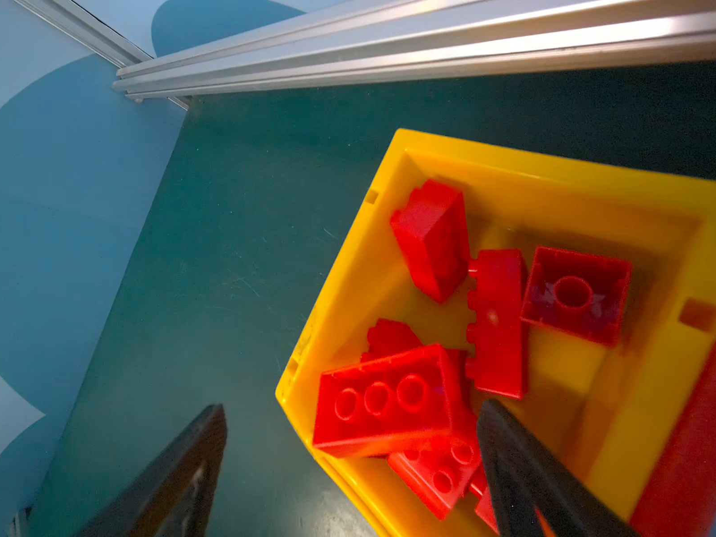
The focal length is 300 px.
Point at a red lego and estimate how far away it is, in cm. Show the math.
Position in the image: (575, 297)
Edges: (568, 333), (584, 254)
Apparent size = √((584 − 568)² + (333 − 254)²) = 81 px
Physical size ≈ 3.2 cm
Distance from the camera = focal length × physical size / apparent size = 300 × 3.2 / 81 = 11.9 cm
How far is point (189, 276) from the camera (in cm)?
38.0
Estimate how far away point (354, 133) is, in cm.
27.5
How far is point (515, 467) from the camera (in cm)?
7.5
